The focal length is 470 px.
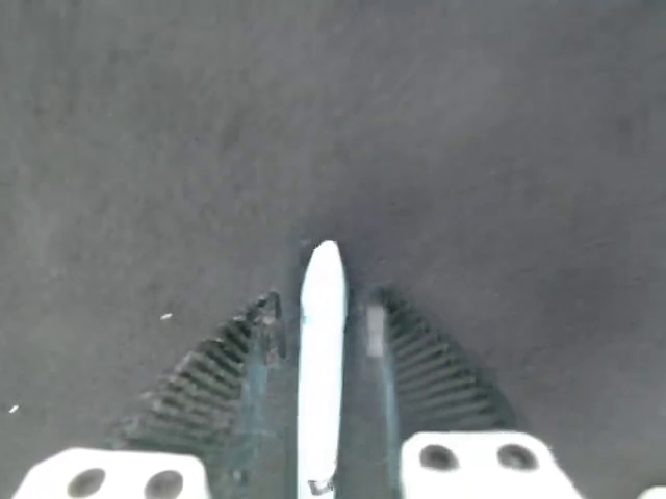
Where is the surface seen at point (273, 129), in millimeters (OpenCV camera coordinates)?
(-14, -29, 117)

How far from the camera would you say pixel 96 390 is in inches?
5.63

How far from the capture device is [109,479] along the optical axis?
7.1 cm

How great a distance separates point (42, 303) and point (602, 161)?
156 millimetres

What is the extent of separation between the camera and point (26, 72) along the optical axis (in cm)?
11.0

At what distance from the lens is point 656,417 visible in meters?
0.16

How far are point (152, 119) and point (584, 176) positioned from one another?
4.37 inches

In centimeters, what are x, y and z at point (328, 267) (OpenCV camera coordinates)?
(0.0, 0.6, 12.3)

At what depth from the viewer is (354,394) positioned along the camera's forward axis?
0.15m

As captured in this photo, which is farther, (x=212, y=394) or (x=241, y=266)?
(x=241, y=266)

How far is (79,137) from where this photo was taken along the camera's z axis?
0.381 ft

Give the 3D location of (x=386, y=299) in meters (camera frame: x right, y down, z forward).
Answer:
(0.015, 0.014, 0.120)

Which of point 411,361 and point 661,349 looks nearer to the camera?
point 411,361

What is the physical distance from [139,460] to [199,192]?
68 millimetres

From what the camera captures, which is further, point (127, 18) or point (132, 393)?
point (132, 393)

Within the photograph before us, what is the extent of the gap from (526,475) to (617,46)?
0.328 ft

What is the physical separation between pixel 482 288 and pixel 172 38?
0.339 feet

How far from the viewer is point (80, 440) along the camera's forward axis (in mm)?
151

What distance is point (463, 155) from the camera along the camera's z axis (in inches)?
4.77

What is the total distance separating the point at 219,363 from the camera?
0.10 meters
